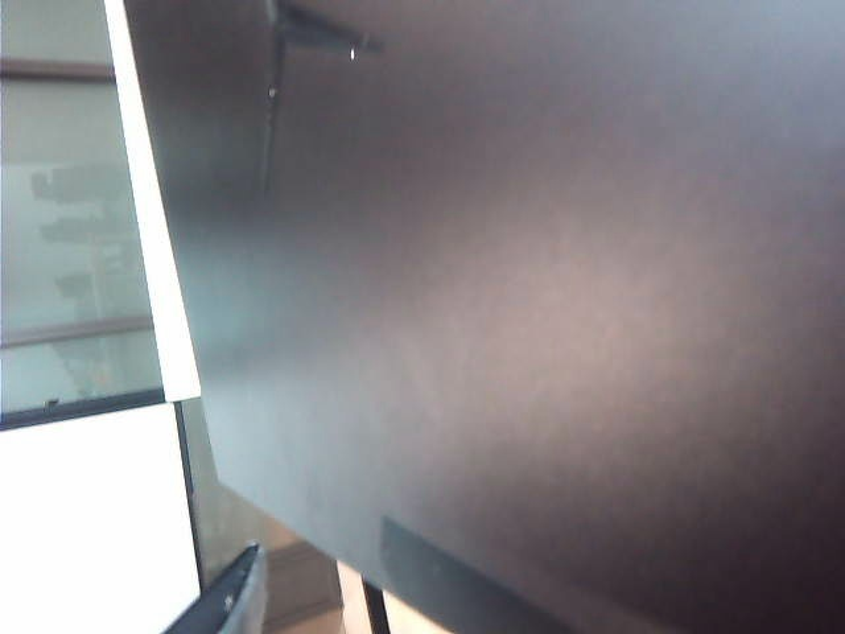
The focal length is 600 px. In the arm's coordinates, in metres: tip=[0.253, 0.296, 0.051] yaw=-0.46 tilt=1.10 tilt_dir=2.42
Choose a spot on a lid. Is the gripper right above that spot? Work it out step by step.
Lid: pixel (527, 291)
Where the gripper would land: (390, 543)
Error right in the image ≈ 0.029 m
Error up in the image ≈ 0.050 m
Image right, in the arm's axes = (cos(yaw), sin(yaw)) = (cos(-0.46), sin(-0.46)) = (0.896, -0.444)
Image up, in the arm's axes = (-sin(yaw), cos(yaw)) = (0.444, 0.896)
Move = error right × image right + error up × image up = 0.029 × (0.896, -0.444) + 0.050 × (0.444, 0.896) = (0.048, 0.032) m
Target = tip + move = (0.253, 0.296) + (0.048, 0.032) = (0.301, 0.328) m
Distance to move = √(0.048² + 0.032²) = 0.058 m
Lined up (within 0.02 m)? 0.058 ≥ 0.02, so no
